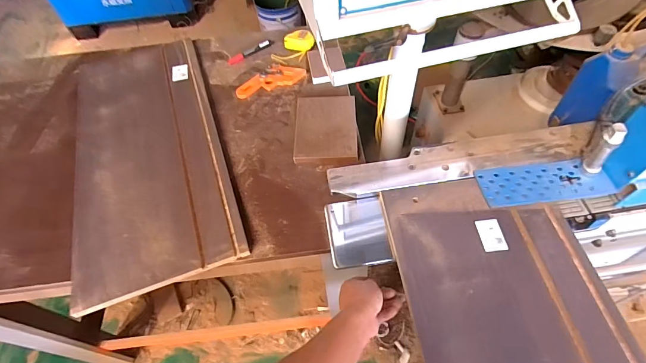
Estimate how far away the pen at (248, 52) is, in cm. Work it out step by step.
Opposite edges: (228, 63), (273, 40)
Physical span across the line of sight ≈ 14.3 cm
Apparent span = √((273 − 228)² + (63 − 40)²) = 51 px
Focal length ≈ 360 px
Depth = focal length × physical span ÷ apparent span = 360 × 14.3 ÷ 51 = 100.9 cm
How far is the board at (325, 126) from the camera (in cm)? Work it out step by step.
Opposite edges: (325, 96), (325, 165)
Physical span across the line of sight ≈ 16.1 cm
Apparent span = 165 − 96 = 69 px
Depth = focal length × physical span ÷ apparent span = 360 × 16.1 ÷ 69 = 84.0 cm
